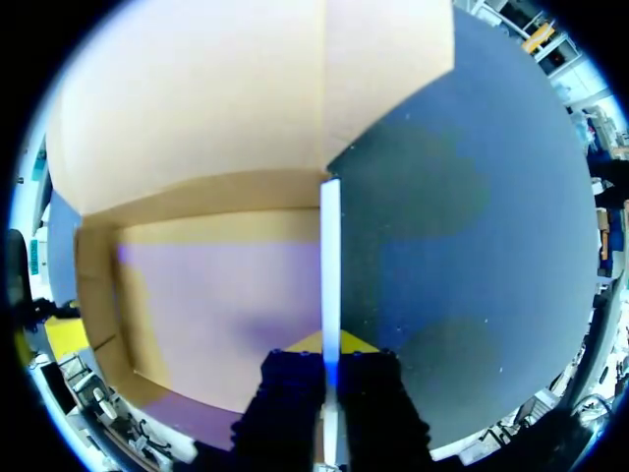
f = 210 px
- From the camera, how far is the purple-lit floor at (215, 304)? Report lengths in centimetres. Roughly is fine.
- 10 centimetres.
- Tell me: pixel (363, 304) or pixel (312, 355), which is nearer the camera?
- Pixel (312, 355).
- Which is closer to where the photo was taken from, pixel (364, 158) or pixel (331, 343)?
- Pixel (331, 343).
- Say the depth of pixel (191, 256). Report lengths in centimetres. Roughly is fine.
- 10 centimetres.
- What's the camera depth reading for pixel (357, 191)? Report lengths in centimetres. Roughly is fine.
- 10 centimetres.
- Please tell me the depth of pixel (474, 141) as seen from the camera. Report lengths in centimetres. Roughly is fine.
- 10 centimetres.
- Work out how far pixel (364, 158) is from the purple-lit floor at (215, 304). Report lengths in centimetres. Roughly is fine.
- 12 centimetres.
